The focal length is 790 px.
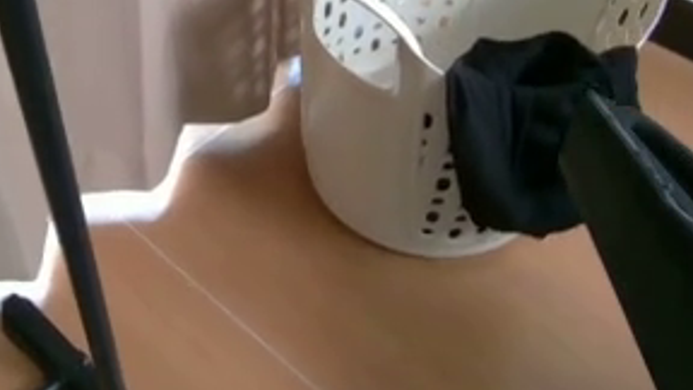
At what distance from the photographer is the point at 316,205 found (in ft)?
3.46

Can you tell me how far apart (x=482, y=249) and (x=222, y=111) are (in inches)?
14.98

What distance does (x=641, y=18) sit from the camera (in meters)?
0.88

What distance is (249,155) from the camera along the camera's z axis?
3.610 ft

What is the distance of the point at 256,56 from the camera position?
1017 millimetres

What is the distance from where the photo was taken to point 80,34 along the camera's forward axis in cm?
78.4

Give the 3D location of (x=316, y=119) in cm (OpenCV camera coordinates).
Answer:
(-3.9, -8.9, 92.5)

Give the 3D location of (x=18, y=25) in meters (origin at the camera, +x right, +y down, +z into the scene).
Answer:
(-0.174, -0.090, 0.396)

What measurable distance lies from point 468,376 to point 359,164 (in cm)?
26.5

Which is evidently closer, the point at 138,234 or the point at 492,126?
the point at 492,126

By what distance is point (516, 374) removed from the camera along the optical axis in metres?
0.93

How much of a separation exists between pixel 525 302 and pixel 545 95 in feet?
1.10

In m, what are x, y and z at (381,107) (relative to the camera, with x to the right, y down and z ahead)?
(0.031, -0.088, 0.792)

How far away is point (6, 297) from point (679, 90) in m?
1.02

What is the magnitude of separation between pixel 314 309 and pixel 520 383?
0.794ft

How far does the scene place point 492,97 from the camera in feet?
2.36

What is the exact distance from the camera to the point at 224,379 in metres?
0.88

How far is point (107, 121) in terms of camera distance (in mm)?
883

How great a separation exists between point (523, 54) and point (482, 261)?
1.083 feet
